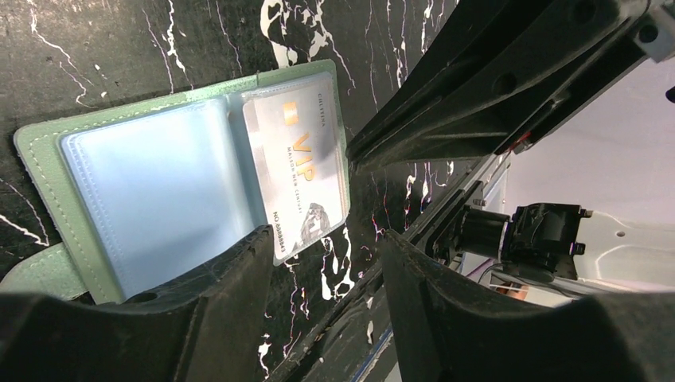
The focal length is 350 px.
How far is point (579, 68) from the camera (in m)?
0.14
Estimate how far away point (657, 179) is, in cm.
55.0
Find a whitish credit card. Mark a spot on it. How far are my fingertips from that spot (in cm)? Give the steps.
Where the fingertips would meet: pixel (325, 235), depth ≈ 14.9 cm
Whitish credit card: pixel (291, 119), depth ≈ 17.6 cm
Ahead = object depth − fingertip depth = 17.6 − 14.9 = 2.7 cm
Right of the fingertips ≈ -1.8 cm
Down from the fingertips ≈ -5.6 cm
Straight-line distance = √(ahead² + right² + down²) = √(2.7² + (-1.8)² + (-5.6)²) = 6.5 cm
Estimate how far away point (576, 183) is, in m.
0.63
